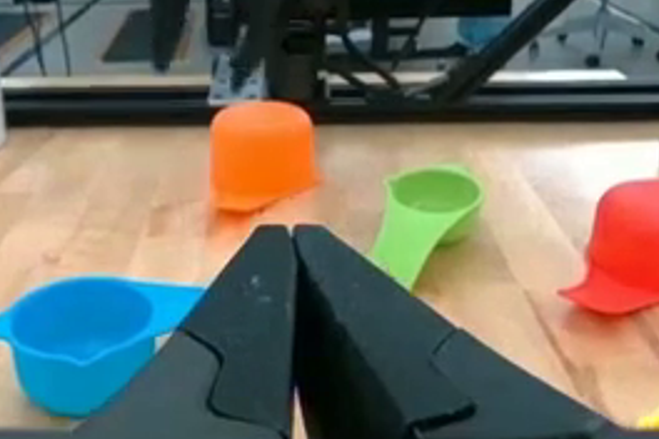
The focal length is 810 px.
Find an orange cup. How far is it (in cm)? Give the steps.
Pixel: (263, 130)
Edge pixels: (265, 101), (265, 205)
Size in pixels = 205 - 101 = 104 px
Real size ≈ 7.8 cm
Distance from the camera = focal length * real size / size in pixels = 810 * 7.8 / 104 = 60.8 cm
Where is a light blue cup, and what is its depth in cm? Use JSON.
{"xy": [86, 325], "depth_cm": 41.3}
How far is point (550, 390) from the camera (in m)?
0.064
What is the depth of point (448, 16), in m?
1.196
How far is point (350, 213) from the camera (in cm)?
58.1
